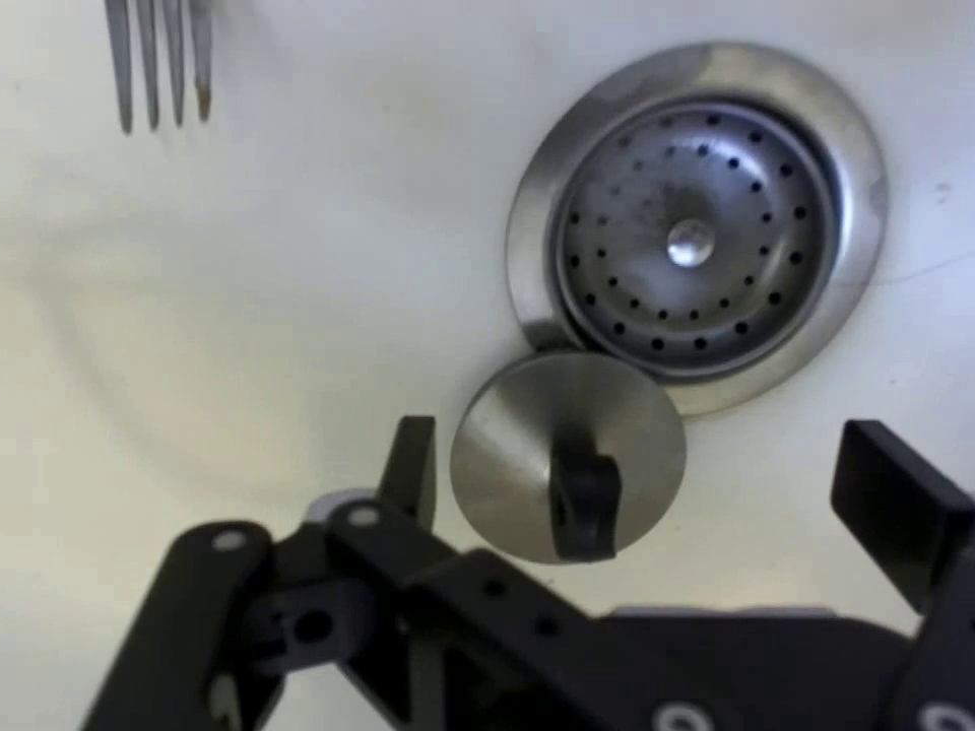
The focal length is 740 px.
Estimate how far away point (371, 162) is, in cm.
20.3
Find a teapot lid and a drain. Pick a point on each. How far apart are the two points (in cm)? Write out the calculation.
Teapot lid: at (528, 457), depth ≈ 23.7 cm
Drain: at (690, 245), depth ≈ 22.1 cm
Offset across the image ≈ 8.0 cm
Depth offset = 23.7 − 22.1 = 1.6 cm
Straight-line distance = √(offset across the image² + depth offset²) = √(8.0² + 1.6²) = 8.2 cm
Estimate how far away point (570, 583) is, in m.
0.269
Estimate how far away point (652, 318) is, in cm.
23.0
